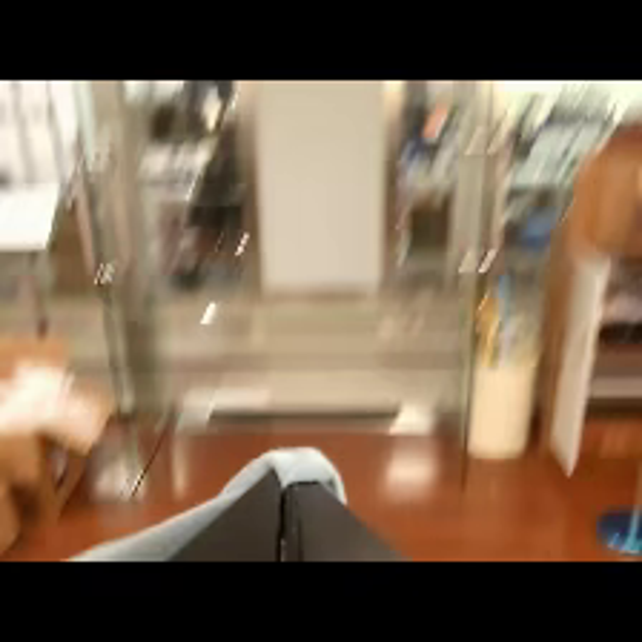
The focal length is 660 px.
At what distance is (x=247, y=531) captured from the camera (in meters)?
0.145

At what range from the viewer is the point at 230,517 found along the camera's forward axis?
0.155m
